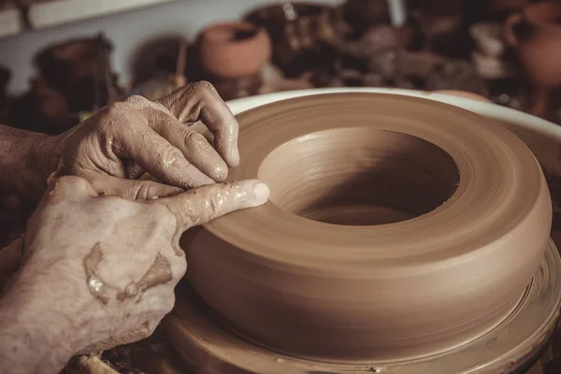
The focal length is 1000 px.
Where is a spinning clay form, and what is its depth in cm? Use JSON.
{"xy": [373, 228], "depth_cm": 73.3}
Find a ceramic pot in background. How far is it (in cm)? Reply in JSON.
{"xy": [234, 50], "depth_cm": 175.4}
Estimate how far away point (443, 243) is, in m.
0.710
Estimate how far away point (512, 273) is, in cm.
72.1
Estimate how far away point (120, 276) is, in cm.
68.8
